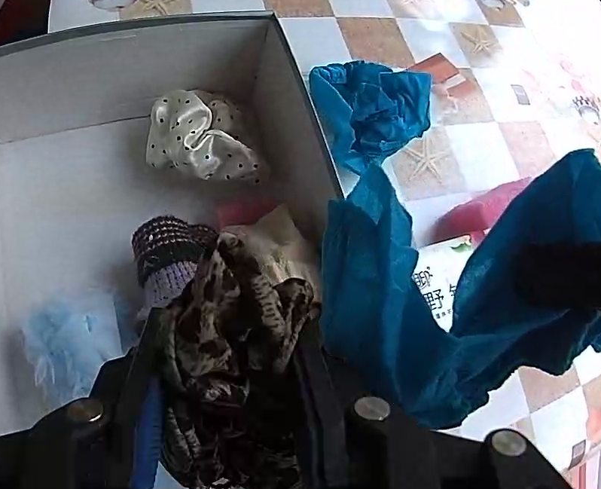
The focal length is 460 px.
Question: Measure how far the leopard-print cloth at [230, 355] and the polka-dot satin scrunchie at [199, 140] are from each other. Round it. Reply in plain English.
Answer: Measured point to point, the leopard-print cloth at [230, 355] and the polka-dot satin scrunchie at [199, 140] are 20 centimeters apart.

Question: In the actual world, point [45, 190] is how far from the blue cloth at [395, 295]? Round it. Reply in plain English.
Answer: Between point [45, 190] and the blue cloth at [395, 295], the distance is 27 centimeters.

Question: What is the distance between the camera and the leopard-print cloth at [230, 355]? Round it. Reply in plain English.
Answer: Along the camera's viewing axis, the leopard-print cloth at [230, 355] is 9 centimeters out.

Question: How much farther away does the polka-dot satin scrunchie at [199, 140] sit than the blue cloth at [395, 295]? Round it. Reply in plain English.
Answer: The offset in depth of the polka-dot satin scrunchie at [199, 140] relative to the blue cloth at [395, 295] is 16 centimeters.

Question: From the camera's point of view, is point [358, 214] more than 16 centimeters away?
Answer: No

